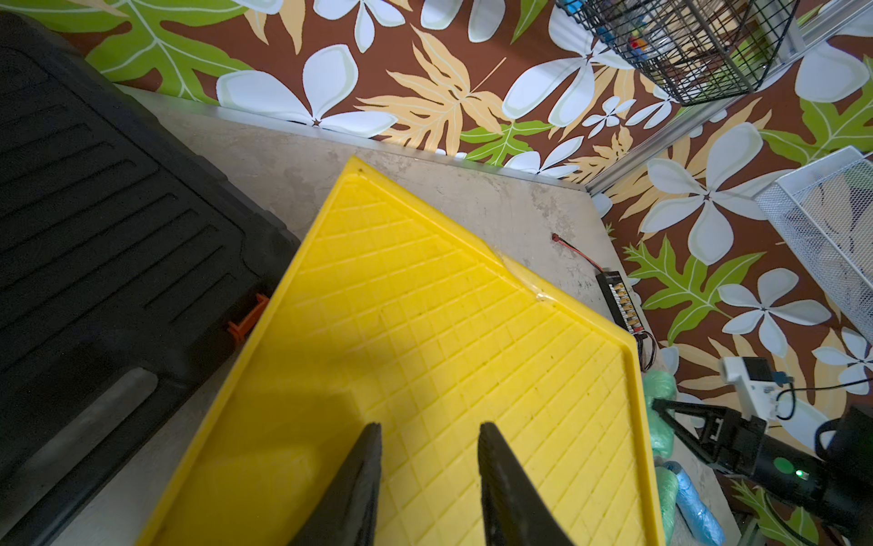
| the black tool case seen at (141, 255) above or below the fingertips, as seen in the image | Above |
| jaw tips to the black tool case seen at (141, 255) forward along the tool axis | 12.2 centimeters |
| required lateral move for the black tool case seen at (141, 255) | Left |
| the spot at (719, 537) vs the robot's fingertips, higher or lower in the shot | Lower |
